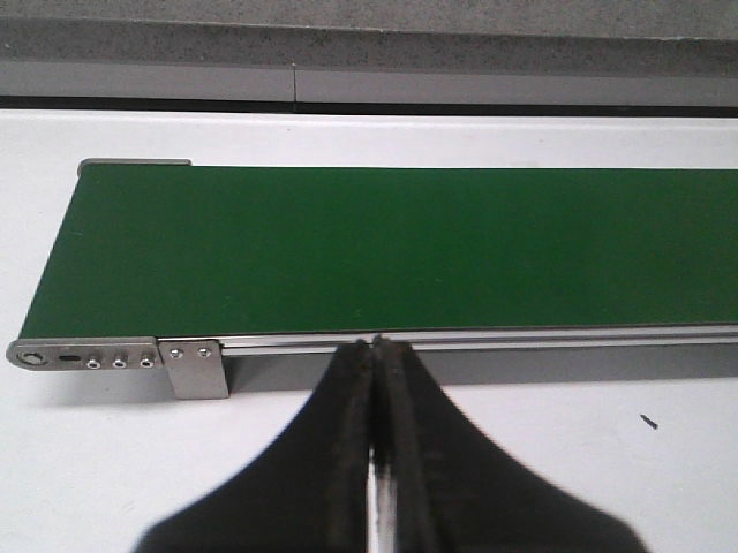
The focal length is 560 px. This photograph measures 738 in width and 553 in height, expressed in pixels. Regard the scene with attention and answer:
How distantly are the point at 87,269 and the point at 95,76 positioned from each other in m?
0.273

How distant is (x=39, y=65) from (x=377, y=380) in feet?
1.821

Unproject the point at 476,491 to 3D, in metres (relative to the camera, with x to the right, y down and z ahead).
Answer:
(0.012, 0.028, 0.066)

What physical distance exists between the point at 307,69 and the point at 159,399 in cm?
33.6

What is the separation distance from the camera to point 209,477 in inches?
13.41

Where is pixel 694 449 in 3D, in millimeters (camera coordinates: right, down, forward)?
(214, 131, 376)

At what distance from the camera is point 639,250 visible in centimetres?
39.5

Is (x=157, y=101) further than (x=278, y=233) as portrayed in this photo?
Yes

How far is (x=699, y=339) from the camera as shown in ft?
1.191

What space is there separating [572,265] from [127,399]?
1.005ft

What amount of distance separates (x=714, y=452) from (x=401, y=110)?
409 mm

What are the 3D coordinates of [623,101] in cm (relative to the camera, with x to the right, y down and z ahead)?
(27.1, -15.9, 61.0)

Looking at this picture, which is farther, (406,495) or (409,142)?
(409,142)

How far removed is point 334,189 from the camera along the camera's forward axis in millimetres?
415

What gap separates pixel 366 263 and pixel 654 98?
1.387ft

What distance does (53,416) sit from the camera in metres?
0.358

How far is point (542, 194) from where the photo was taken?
0.428 metres

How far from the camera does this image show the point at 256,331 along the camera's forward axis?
1.083ft

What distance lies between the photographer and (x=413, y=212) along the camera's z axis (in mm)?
406

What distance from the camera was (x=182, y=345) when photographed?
12.77 inches

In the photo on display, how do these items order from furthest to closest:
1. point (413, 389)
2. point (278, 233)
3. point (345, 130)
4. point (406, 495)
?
point (345, 130)
point (278, 233)
point (413, 389)
point (406, 495)

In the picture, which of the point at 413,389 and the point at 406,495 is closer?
the point at 406,495

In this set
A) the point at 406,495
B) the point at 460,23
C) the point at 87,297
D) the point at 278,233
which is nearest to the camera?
the point at 406,495
